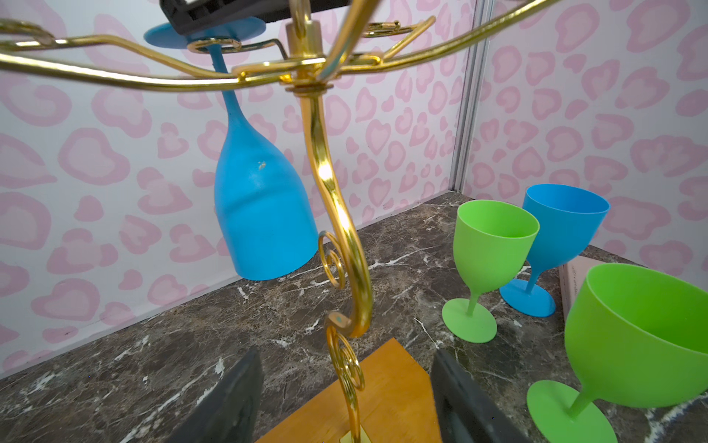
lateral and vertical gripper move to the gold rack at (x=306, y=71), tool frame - 1.2cm left; 9.2cm up
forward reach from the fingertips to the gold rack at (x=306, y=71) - 3.4cm
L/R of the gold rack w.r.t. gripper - Left
